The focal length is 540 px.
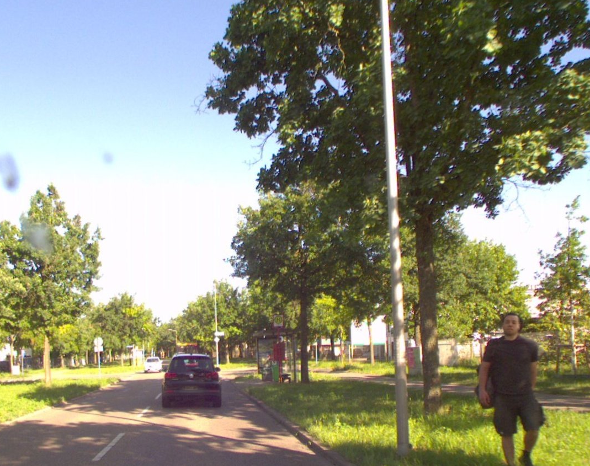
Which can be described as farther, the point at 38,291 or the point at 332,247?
the point at 38,291

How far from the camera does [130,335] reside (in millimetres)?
63069

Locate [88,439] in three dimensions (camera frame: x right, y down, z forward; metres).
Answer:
(-3.91, 3.77, 9.17)

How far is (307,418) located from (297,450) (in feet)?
7.43

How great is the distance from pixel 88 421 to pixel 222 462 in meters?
6.75

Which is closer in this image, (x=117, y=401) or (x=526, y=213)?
(x=526, y=213)

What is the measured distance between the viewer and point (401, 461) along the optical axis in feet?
20.7

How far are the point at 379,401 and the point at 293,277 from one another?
10361mm

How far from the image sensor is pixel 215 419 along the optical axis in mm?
12299

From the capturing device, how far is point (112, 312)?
6164cm

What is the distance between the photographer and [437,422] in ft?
31.4

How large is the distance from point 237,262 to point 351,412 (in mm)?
10771

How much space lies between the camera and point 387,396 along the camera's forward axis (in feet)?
49.3

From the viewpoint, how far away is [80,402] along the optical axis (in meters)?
17.9

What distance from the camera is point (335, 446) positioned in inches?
310

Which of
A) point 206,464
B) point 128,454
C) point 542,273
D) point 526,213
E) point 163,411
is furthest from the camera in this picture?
point 542,273

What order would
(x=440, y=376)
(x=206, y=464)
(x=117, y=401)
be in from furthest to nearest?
(x=117, y=401) → (x=440, y=376) → (x=206, y=464)

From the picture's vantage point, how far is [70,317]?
1076 inches

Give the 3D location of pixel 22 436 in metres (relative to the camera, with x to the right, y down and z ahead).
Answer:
(-5.77, 4.14, 9.99)

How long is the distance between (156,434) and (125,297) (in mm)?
56962

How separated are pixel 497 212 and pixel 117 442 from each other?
33.8 feet

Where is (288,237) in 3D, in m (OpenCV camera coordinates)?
(-0.39, 0.22, 22.40)

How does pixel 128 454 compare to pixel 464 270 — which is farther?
pixel 464 270
